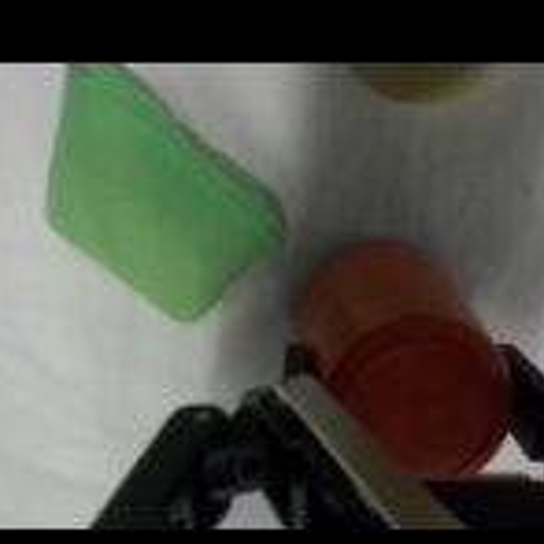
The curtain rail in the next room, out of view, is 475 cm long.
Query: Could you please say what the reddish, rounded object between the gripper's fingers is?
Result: It looks like a plastic cup.
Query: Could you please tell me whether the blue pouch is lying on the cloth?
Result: The pouch is actually green.
Query: What is the depth value of the point near (157, 186)?
Result: 148 mm
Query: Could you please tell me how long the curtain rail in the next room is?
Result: The curtain rail is 475 cm long.
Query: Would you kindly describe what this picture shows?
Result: A robot gripper holds a reddish-orange cup above a white cloth surface, with a green zippered pouch nearby and part of a yellowish round object at the top edge.
